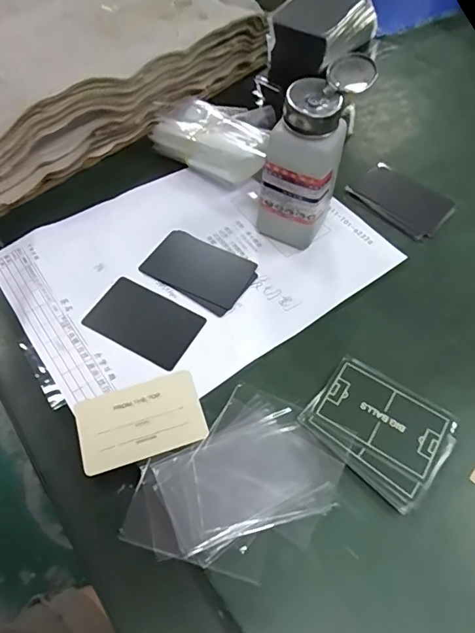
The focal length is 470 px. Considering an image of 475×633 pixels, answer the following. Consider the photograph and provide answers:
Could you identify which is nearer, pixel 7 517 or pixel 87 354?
pixel 87 354

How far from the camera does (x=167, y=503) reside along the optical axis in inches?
11.70

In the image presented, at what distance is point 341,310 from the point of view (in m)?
0.38

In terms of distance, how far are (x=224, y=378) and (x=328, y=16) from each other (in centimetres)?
33.9

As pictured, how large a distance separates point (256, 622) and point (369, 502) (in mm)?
98

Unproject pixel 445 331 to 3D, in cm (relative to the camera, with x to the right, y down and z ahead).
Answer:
(16.5, 1.2, 37.0)

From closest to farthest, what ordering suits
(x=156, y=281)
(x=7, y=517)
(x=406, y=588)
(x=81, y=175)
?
(x=406, y=588), (x=156, y=281), (x=81, y=175), (x=7, y=517)

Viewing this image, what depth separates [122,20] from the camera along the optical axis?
1.557 ft

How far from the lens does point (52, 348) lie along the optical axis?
1.160 ft

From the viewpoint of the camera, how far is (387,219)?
441 mm

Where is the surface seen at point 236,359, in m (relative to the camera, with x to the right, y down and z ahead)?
(-0.001, 0.033, 0.352)

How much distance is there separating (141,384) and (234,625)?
0.533 ft

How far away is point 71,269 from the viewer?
39.1 cm

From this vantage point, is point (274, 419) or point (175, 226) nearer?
point (274, 419)

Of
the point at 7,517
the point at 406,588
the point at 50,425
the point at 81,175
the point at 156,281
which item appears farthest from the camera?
the point at 7,517

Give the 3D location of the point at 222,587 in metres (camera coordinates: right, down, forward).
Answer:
(-0.009, 0.160, 0.276)

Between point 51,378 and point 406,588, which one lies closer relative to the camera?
point 406,588

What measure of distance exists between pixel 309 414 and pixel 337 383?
0.106 ft

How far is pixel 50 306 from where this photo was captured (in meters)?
0.37

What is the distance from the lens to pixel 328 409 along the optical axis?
1.068ft

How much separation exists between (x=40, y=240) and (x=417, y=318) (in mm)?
327

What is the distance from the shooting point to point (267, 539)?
288 millimetres

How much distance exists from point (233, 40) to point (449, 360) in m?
0.41
